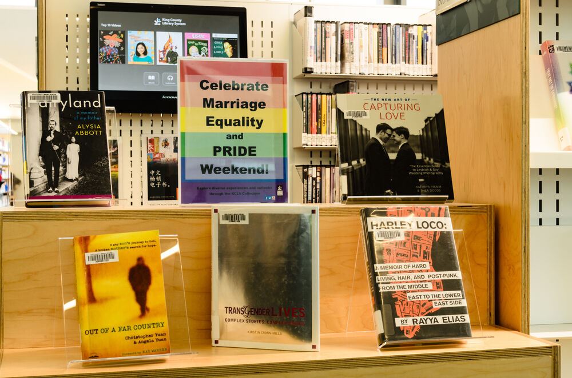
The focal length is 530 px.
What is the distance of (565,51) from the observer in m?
1.55

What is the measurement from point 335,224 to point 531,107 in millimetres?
757

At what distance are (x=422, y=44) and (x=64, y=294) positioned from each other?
3435mm

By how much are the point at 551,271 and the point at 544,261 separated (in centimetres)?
4

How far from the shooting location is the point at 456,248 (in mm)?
1249

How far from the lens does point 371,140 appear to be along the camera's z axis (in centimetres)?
135

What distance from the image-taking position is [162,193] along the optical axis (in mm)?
3359

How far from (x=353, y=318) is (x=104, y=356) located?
567 millimetres

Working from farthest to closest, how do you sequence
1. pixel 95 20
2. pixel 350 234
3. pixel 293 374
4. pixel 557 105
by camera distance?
pixel 95 20
pixel 557 105
pixel 350 234
pixel 293 374

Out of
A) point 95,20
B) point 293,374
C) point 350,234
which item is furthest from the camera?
point 95,20

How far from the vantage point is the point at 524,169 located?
4.20 feet

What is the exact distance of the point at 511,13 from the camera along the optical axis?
4.37 feet

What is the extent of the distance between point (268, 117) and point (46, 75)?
288 cm

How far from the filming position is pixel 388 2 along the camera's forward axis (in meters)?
5.66

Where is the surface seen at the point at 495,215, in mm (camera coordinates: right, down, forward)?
(546, 69, 1379)

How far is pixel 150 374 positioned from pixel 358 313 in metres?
0.51

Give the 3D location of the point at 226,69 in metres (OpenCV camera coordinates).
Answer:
(-0.14, -0.29, 1.29)

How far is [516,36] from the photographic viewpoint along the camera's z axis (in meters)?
1.31

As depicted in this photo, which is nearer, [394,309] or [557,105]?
[394,309]

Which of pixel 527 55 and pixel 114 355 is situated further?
pixel 527 55

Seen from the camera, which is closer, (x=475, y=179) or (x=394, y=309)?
(x=394, y=309)

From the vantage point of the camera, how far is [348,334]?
4.09ft

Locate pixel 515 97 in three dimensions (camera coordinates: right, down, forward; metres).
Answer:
(0.57, -0.23, 1.31)
